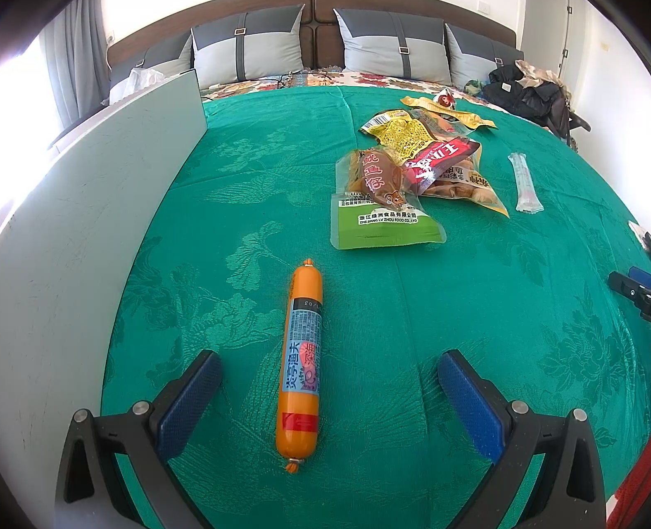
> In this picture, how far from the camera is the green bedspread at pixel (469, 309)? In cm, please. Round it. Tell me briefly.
12cm or so.
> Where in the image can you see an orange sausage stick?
(301, 360)
